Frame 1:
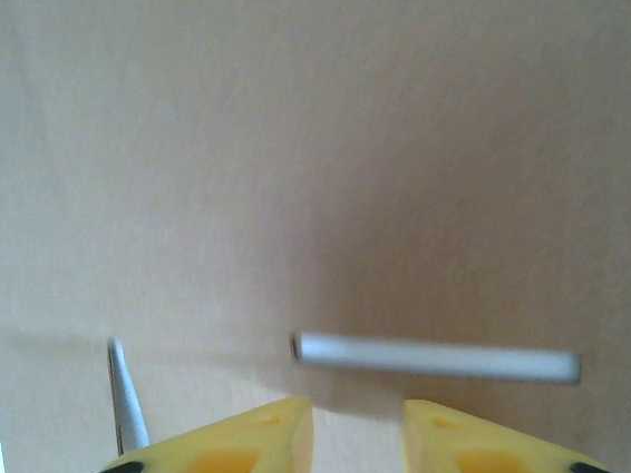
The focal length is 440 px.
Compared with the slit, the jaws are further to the left in the image.
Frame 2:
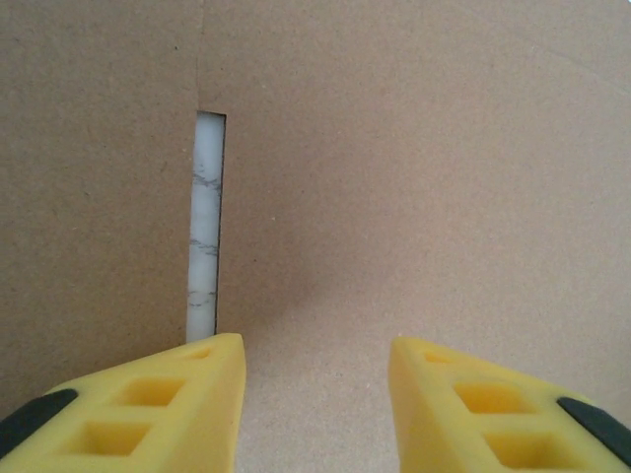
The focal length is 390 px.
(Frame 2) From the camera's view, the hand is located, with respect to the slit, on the right.
